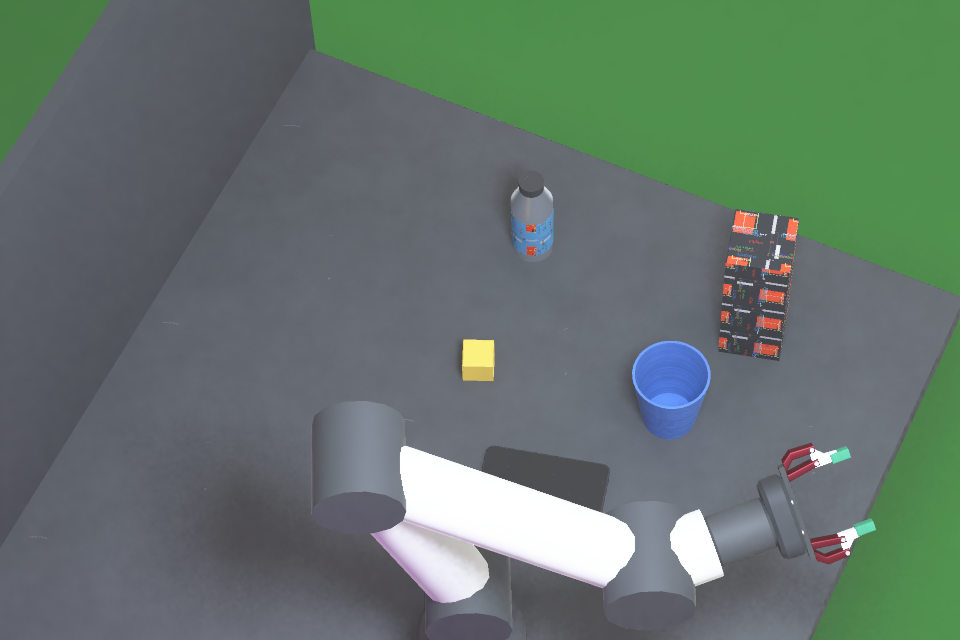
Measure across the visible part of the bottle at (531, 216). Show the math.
Physical size ≈ 4.9 cm
Opposite edges: (511, 216), (552, 216)
Size in pixels = 552 - 511 = 41 px
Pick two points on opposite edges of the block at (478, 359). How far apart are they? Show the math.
Physical size ≈ 4.7 cm
Opposite edges: (478, 340), (478, 380)
Size in pixels = 380 - 340 = 40 px
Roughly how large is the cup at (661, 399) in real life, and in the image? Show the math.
Physical size ≈ 11.1 cm
Opposite edges: (650, 431), (683, 343)
Size in pixels = sqrt((683 - 650)^2 + (431 - 343)^2) = 94 px
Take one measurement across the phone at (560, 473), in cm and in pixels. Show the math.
Physical size ≈ 14.8 cm
Opposite edges: (487, 449), (606, 489)
Size in pixels = sqrt((606 - 487)^2 + (489 - 449)^2) = 126 px
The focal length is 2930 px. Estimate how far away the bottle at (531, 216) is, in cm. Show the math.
Distance from the camera = focal length * physical size / size in pixels = 2930 * 4.9 / 41 = 350.2 cm
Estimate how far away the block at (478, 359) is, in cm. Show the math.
Distance from the camera = focal length * physical size / size in pixels = 2930 * 4.7 / 40 = 344.3 cm
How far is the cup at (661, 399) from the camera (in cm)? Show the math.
Distance from the camera = focal length * physical size / size in pixels = 2930 * 11.1 / 94 = 346.0 cm
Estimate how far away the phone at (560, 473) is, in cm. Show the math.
Distance from the camera = focal length * physical size / size in pixels = 2930 * 14.8 / 126 = 344.2 cm
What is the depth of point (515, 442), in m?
3.44
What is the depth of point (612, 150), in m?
4.69
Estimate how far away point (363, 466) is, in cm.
288.2
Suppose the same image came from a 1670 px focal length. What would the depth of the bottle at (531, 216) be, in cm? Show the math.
Distance from the camera = focal length * physical size / size in pixels = 1670 * 4.9 / 41 = 199.6 cm
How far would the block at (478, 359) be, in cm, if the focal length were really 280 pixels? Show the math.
Distance from the camera = focal length * physical size / size in pixels = 280 * 4.7 / 40 = 32.9 cm
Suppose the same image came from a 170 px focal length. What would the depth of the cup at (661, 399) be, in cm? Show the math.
Distance from the camera = focal length * physical size / size in pixels = 170 * 11.1 / 94 = 20.1 cm
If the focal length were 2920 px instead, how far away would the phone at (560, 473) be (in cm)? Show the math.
Distance from the camera = focal length * physical size / size in pixels = 2920 * 14.8 / 126 = 343.0 cm
